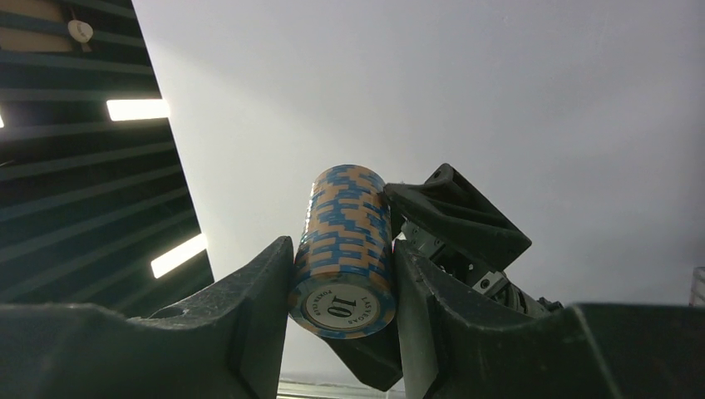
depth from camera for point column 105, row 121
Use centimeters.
184.0
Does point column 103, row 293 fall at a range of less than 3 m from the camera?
Yes
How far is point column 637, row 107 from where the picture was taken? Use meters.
0.527
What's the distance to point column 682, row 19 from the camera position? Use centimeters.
48.6
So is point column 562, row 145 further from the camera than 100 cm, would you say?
No
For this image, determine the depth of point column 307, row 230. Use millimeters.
150
